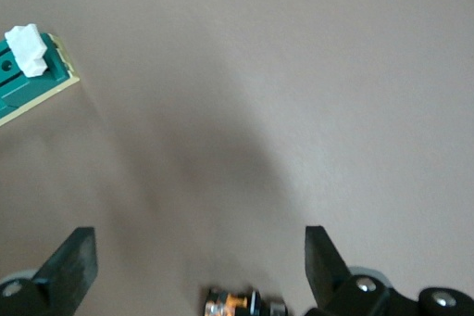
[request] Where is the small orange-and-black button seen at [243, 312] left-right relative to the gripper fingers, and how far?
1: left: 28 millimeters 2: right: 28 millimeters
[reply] 2
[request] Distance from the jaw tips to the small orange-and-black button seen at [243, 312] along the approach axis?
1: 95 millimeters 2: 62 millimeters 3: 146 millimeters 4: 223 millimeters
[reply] 1
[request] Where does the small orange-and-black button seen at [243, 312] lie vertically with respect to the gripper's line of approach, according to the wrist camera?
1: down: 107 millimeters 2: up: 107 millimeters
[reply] 1
